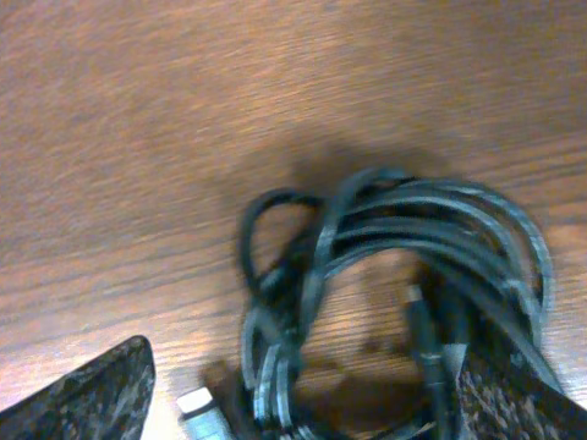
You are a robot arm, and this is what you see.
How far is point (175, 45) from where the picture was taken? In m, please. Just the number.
0.154
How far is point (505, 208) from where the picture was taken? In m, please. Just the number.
0.144
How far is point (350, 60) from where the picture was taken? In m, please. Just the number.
0.150
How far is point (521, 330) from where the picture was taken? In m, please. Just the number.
0.129
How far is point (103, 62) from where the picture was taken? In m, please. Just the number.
0.155
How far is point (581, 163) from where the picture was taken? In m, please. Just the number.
0.147
